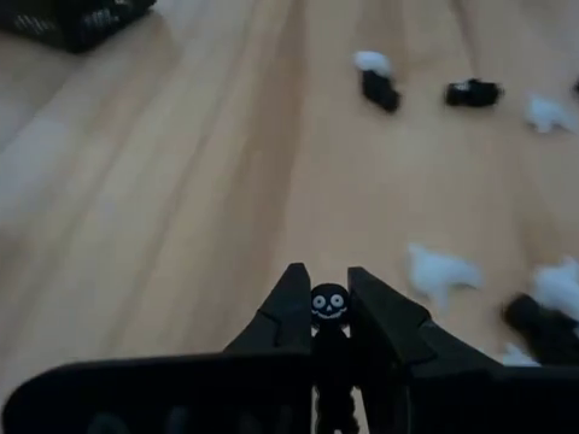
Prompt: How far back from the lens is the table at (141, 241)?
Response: 169 mm

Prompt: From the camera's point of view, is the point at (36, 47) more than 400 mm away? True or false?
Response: False

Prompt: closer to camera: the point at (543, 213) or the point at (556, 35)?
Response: The point at (543, 213)

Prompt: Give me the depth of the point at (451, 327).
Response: 146 mm

